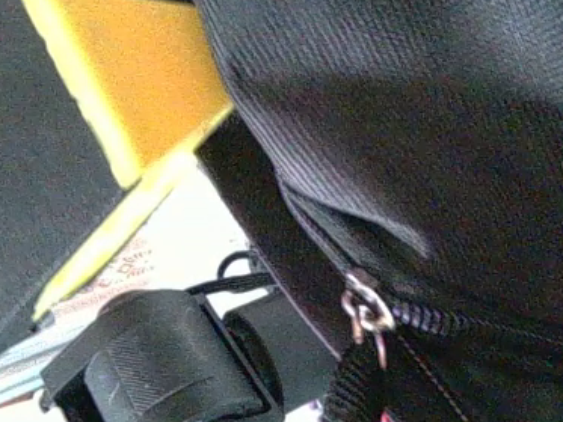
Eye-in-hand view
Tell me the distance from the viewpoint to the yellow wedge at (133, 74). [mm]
101 millimeters.
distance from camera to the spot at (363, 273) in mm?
105 millimeters.
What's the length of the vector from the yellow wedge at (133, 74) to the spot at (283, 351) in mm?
206 millimeters.
